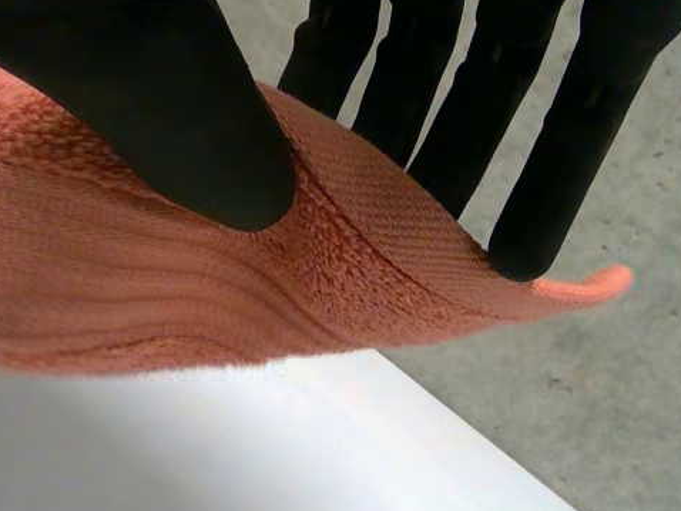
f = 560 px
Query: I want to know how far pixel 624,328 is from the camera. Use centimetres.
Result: approximately 60.6 cm
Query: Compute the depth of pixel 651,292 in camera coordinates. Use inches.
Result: approximately 23.3 in
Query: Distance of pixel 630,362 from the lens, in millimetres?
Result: approximately 609 mm
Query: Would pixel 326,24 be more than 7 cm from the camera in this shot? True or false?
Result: true
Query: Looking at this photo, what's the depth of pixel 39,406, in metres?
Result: approximately 0.347 m
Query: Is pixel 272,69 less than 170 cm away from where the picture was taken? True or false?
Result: true
